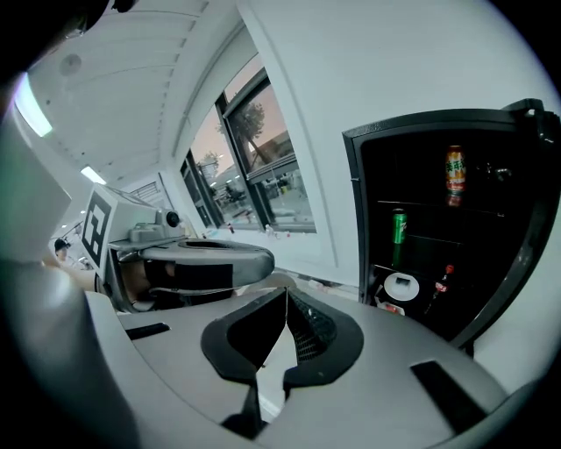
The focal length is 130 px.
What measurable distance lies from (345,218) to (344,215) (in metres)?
0.022

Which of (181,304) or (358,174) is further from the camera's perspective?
(358,174)

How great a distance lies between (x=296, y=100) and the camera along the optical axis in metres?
0.529

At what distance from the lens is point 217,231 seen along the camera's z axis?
2524 mm

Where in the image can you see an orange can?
(455, 171)

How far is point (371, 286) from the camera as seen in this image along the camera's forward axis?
1.274 feet

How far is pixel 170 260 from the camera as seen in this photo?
7.4 cm

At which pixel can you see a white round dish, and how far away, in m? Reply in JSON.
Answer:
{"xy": [401, 287], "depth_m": 0.406}

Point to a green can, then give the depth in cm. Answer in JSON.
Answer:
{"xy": [400, 226], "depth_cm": 35.5}

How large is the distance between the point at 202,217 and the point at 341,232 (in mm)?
3448

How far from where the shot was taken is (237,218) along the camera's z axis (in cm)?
213.5

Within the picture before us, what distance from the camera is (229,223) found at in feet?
8.066

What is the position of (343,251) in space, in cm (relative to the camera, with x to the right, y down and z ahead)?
(36.5, 17.7, 80.9)

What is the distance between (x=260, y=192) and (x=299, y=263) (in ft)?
2.954

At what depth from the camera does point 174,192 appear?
2898 mm

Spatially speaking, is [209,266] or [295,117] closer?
[209,266]

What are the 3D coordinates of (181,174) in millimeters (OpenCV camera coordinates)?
(-2667, -1249, 2751)

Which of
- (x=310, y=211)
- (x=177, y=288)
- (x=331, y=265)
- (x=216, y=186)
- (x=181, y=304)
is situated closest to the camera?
(x=177, y=288)

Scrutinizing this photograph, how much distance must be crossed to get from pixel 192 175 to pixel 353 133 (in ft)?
9.696

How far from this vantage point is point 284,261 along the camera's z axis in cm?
128.3
